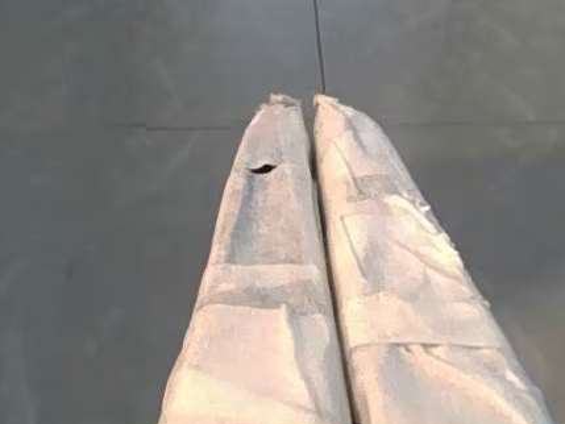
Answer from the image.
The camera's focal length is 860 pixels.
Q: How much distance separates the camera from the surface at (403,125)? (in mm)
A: 1185 mm.
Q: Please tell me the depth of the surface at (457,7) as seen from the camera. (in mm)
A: 1430 mm.
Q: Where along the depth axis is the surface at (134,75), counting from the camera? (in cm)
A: 128.2 cm.
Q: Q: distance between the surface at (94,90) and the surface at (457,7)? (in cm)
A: 61.8 cm.
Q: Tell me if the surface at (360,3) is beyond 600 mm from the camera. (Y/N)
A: Y.
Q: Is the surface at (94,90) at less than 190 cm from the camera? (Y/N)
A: Y.
